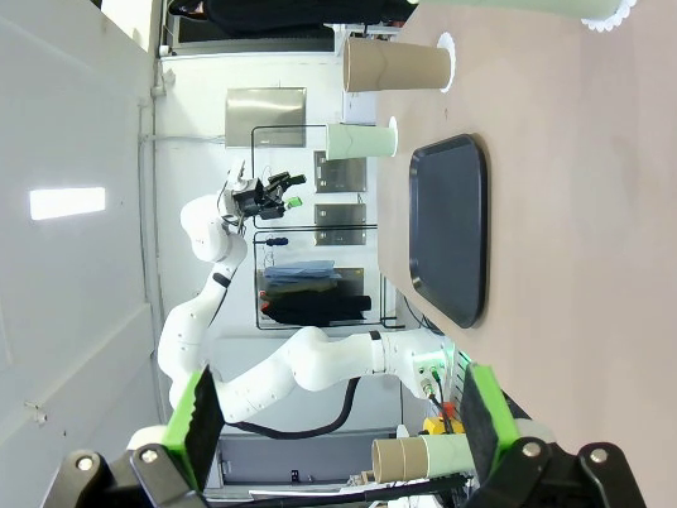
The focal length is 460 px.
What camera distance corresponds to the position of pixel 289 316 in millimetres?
4328

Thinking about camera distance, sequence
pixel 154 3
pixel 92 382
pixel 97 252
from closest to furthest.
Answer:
pixel 92 382 < pixel 97 252 < pixel 154 3

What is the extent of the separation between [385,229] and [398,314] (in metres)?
3.332

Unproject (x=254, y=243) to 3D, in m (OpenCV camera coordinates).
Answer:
(-0.803, -0.102, 4.336)

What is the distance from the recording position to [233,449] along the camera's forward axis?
15.304 ft

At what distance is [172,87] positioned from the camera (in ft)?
13.794

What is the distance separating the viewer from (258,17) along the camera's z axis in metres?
2.252

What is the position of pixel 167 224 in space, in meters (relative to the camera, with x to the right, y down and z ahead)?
(-1.687, -0.291, 4.305)

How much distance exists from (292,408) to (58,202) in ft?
10.113

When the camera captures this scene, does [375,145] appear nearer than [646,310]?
No

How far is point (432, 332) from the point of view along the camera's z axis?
1140 millimetres

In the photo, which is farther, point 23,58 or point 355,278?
point 355,278

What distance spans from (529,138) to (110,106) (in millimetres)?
3517

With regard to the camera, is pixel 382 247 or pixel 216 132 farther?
pixel 216 132

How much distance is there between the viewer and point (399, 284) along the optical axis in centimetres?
102.7

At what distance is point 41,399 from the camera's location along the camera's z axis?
2072 mm

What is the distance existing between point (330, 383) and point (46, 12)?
8.298 ft

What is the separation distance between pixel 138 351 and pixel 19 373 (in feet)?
5.935

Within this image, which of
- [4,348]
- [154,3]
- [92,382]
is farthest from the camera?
[154,3]

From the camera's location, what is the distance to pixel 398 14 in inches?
95.17

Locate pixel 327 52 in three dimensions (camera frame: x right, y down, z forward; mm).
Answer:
(-107, -2042, 4349)

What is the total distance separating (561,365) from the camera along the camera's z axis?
0.388 meters

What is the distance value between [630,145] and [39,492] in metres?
2.726
